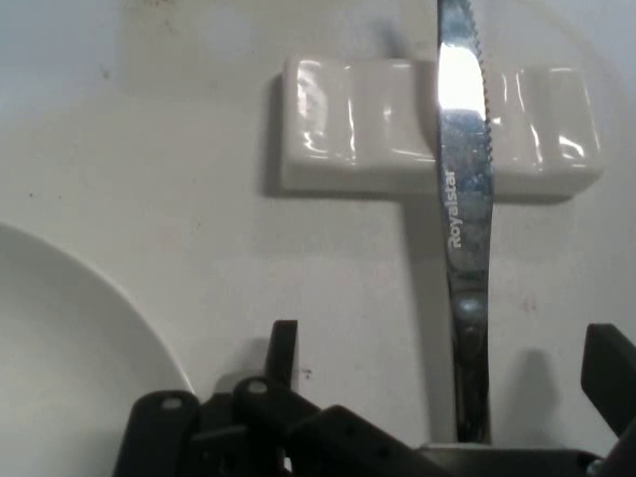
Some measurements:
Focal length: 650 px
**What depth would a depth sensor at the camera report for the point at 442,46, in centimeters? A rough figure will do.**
about 21cm

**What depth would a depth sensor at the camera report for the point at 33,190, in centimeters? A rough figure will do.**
about 21cm

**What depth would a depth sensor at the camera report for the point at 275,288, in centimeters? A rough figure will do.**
about 21cm

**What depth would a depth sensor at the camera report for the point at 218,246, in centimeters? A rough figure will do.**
about 21cm

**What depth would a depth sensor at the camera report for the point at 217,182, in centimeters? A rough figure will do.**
about 21cm

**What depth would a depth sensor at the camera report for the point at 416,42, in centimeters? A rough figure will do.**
about 24cm

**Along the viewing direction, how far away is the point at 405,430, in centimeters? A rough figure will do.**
about 21cm

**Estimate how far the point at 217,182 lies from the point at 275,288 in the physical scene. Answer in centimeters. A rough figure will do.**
about 4cm

